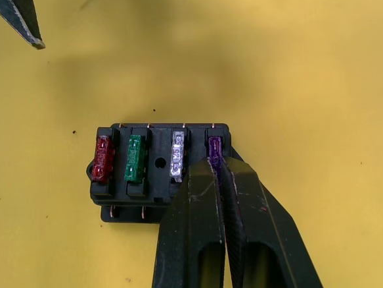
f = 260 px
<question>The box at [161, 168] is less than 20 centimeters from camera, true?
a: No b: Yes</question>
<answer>b: Yes</answer>
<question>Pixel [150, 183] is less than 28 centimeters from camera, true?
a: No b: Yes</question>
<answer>b: Yes</answer>
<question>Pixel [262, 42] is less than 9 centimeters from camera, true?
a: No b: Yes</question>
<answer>a: No</answer>
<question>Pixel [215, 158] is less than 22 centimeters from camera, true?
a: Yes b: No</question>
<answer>a: Yes</answer>
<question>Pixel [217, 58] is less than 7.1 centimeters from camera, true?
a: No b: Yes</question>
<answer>a: No</answer>
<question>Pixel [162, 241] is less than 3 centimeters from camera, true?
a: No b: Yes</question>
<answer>a: No</answer>
